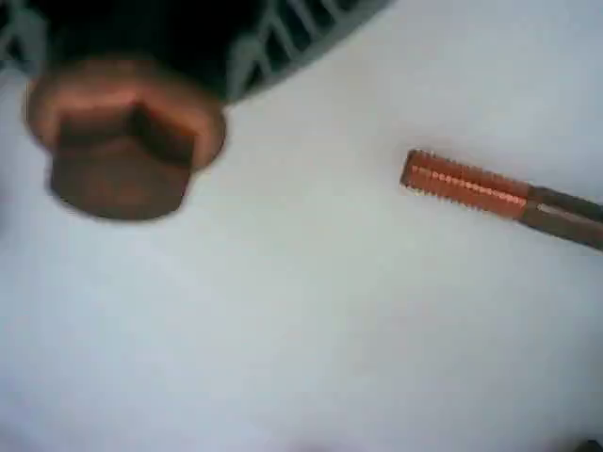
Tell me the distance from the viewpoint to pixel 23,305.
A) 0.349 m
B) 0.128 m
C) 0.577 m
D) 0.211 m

D) 0.211 m

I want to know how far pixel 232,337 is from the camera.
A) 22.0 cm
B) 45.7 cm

A) 22.0 cm

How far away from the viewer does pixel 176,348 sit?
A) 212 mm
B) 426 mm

A) 212 mm

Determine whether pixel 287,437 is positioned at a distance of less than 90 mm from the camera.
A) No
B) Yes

A) No

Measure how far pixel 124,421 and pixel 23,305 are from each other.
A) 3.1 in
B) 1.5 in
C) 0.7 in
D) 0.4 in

A) 3.1 in

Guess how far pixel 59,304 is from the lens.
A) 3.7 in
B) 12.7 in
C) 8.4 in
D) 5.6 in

C) 8.4 in

